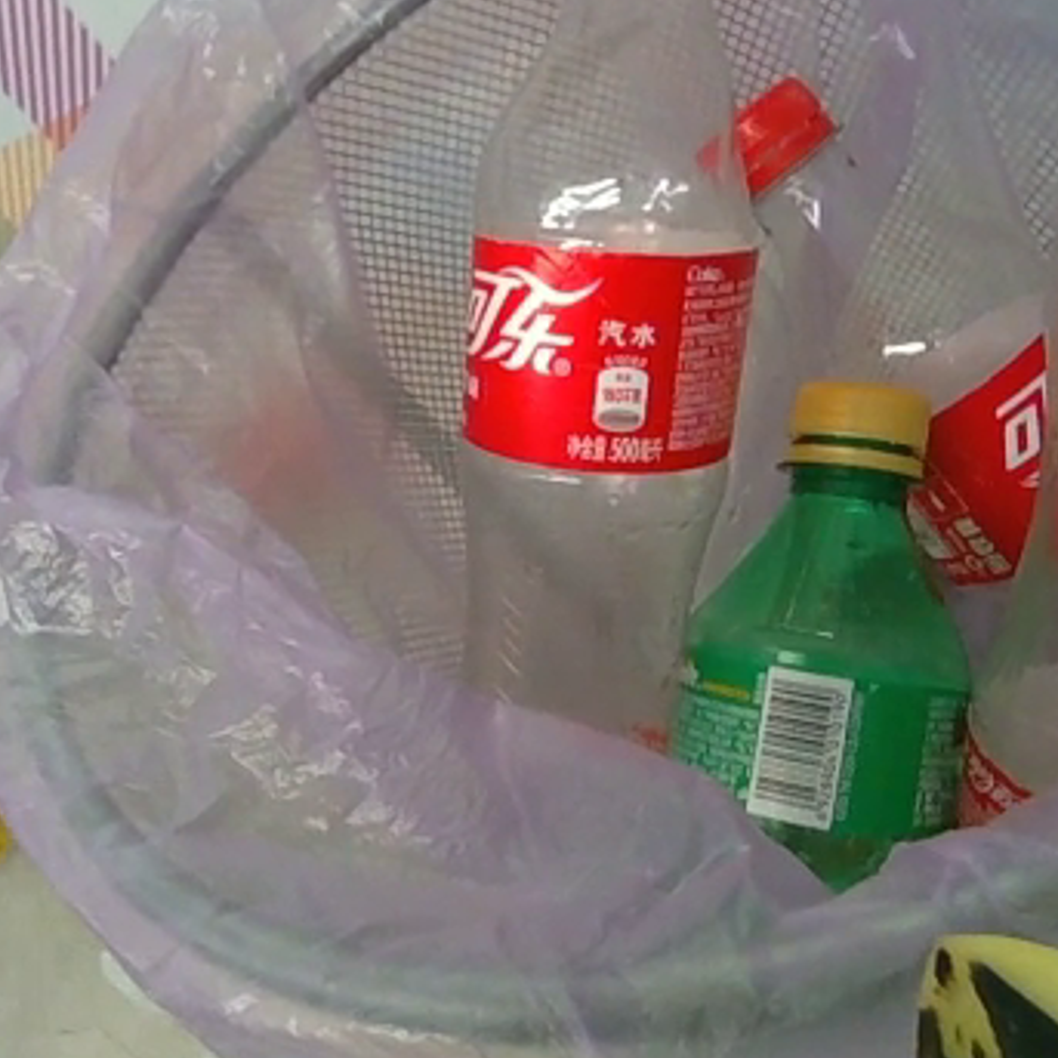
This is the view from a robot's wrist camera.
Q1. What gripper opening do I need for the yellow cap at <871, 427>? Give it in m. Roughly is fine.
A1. 0.02 metres.

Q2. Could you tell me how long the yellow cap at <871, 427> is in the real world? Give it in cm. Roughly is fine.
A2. 3 centimetres.

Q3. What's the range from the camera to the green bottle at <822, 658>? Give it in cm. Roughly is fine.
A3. 25 centimetres.

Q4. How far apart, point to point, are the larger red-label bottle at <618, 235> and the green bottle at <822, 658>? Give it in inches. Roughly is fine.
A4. 4 inches.

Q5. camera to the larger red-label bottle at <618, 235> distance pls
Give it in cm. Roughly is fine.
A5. 24 centimetres.

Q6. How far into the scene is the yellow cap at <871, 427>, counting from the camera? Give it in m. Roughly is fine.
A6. 0.27 metres.

